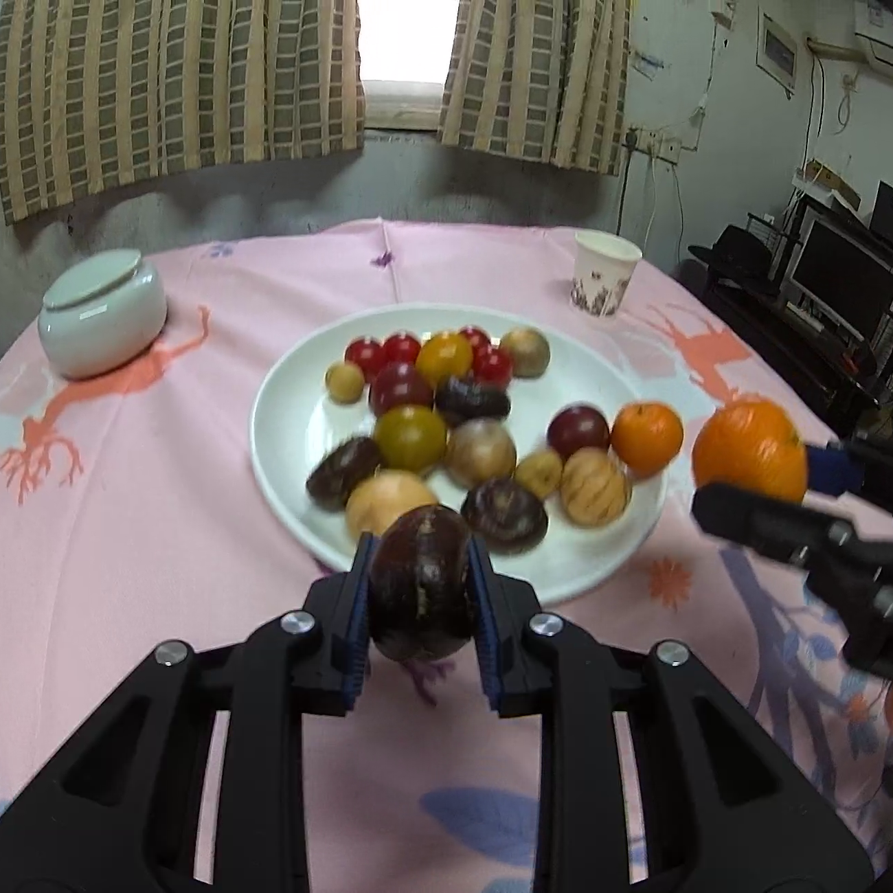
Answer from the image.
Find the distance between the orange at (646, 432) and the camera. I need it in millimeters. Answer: I'd say 209 mm.
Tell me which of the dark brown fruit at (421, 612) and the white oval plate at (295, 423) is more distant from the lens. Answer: The white oval plate is further away.
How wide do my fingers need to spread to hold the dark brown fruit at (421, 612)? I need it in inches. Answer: That'd be about 1 in.
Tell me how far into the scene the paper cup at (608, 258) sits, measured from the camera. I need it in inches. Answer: The camera is 14 in from the paper cup at (608, 258).
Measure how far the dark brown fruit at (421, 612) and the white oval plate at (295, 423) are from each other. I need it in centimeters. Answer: Roughly 19 cm in a straight line.
